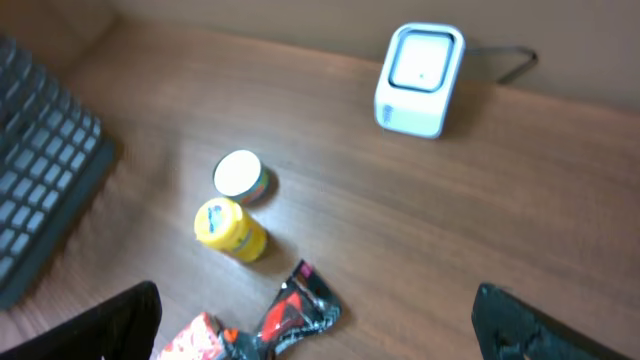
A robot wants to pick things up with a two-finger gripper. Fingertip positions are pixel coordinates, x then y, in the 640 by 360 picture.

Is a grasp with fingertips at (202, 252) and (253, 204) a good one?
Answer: Yes

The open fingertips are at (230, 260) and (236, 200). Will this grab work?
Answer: Yes

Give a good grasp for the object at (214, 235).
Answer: [[207, 257], [248, 202]]

